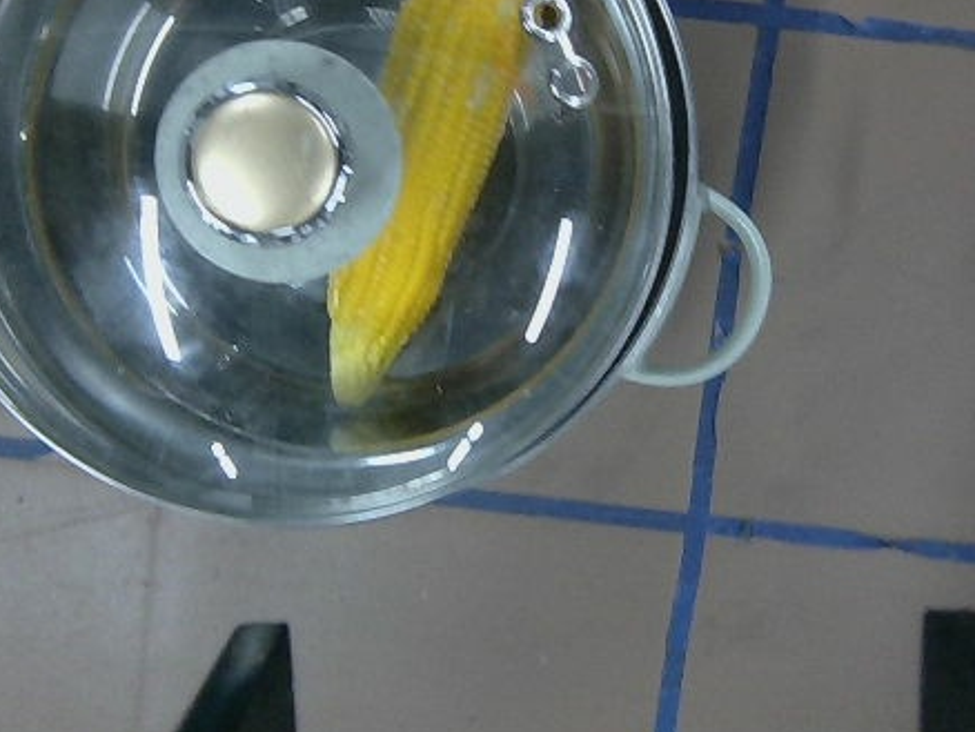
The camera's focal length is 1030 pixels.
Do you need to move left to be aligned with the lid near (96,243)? Yes
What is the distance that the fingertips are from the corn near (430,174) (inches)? 9.3 inches.
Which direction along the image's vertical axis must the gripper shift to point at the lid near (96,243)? Shift up, then it points at the lid near (96,243).
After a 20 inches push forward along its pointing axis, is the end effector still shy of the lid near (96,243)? No
